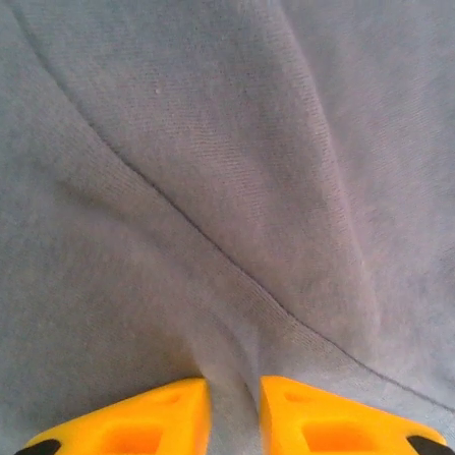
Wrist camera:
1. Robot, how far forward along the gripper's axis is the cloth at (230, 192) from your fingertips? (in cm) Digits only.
0.6
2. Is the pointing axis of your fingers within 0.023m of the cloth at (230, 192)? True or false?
False
